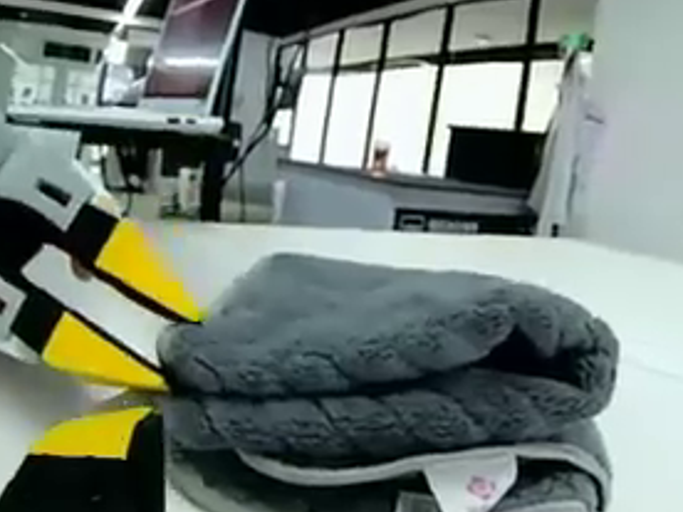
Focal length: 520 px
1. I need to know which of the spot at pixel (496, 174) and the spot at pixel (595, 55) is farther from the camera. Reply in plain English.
The spot at pixel (496, 174) is further away.
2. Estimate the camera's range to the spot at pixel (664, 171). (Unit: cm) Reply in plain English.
225 cm or so.
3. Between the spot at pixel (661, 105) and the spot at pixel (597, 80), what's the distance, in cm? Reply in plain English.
Approximately 42 cm.
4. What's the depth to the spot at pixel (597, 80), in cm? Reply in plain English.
250 cm or so.
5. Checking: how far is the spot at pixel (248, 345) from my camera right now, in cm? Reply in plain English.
The camera is 16 cm from the spot at pixel (248, 345).
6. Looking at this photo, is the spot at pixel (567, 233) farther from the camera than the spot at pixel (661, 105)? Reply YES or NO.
YES
